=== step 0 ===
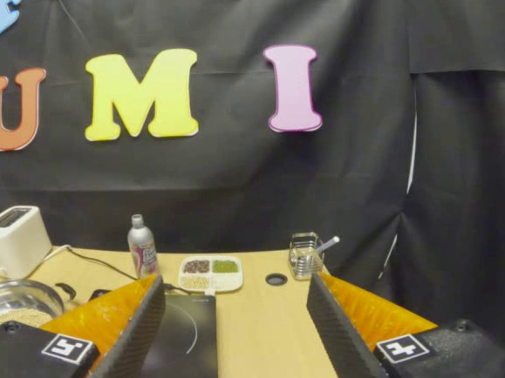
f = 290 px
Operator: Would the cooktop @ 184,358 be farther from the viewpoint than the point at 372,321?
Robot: yep
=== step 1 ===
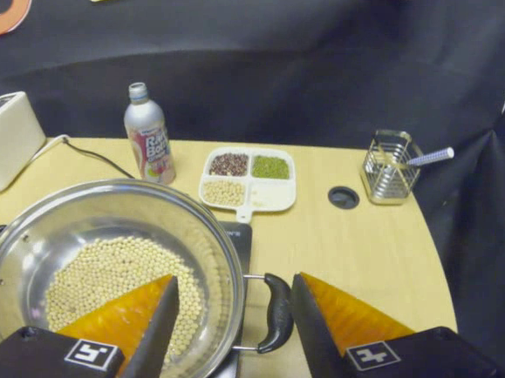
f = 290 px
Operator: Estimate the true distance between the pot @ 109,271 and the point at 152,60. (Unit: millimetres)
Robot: 503
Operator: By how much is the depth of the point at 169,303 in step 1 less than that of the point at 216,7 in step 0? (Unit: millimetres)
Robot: 582
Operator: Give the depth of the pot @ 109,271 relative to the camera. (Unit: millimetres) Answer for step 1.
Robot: 272
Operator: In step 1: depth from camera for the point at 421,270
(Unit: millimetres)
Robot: 337
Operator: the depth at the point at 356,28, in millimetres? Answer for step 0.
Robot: 745
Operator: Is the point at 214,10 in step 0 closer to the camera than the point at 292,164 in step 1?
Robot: nope
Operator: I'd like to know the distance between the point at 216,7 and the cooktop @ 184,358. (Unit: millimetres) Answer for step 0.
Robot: 1014
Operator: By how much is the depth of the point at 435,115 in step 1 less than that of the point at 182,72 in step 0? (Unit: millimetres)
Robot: 171
